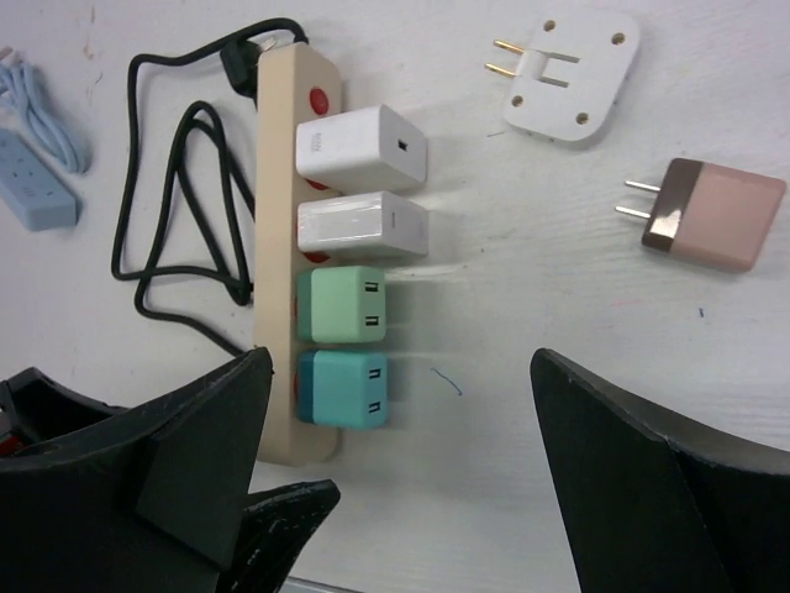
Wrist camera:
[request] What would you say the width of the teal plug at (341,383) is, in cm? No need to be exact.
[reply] 5 centimeters
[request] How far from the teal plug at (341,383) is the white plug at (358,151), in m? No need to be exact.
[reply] 0.12 meters
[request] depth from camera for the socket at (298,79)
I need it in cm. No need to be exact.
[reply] 27 centimeters
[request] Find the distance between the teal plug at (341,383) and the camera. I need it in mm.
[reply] 254 millimeters
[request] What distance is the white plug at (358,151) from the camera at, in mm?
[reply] 250 millimeters
